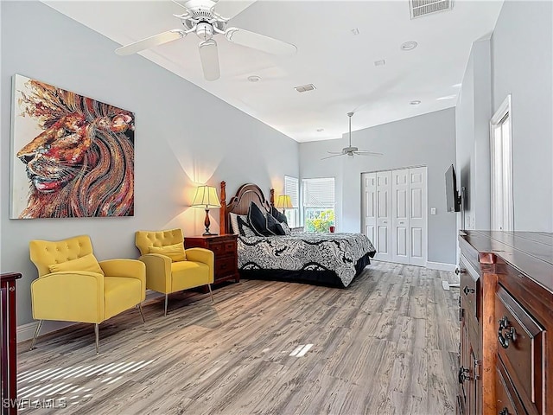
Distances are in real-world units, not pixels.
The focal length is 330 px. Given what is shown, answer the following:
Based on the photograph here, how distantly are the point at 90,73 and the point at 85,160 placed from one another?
90cm

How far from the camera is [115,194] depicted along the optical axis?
3.66m

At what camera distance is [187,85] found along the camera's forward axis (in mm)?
4824

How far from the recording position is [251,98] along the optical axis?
18.3ft

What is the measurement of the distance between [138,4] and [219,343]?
10.1 ft

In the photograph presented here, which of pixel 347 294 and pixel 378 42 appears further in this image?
pixel 347 294

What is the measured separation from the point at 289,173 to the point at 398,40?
4839mm

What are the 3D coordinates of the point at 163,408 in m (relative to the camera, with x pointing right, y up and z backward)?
(-0.64, -1.14, -1.88)

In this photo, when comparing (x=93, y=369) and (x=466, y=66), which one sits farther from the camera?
(x=466, y=66)

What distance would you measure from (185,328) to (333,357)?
57.8 inches

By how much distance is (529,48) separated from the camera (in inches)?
95.3

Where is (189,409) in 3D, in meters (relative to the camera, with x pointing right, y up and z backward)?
(-0.49, -1.14, -1.88)

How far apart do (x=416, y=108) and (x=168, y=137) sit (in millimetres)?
4486

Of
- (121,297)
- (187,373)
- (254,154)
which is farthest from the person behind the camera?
(254,154)

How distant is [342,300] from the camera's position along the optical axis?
4.14 meters

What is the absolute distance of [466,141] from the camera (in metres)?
4.72

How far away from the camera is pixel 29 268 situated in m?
2.92

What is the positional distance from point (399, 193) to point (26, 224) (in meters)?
6.34

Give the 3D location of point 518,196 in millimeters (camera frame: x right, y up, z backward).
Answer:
(1960, 88, -2701)

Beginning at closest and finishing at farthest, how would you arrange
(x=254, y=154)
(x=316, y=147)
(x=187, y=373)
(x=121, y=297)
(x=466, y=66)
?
(x=187, y=373), (x=121, y=297), (x=466, y=66), (x=254, y=154), (x=316, y=147)

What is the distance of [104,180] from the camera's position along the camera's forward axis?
3.54 metres

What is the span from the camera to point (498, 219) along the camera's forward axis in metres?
3.50
